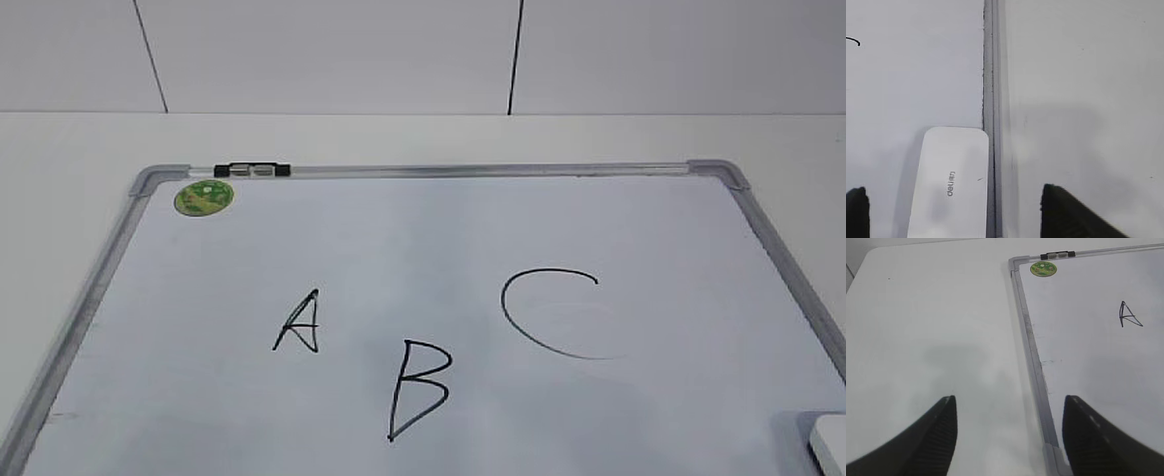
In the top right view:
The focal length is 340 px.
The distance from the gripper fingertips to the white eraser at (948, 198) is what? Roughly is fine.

About 16 centimeters.

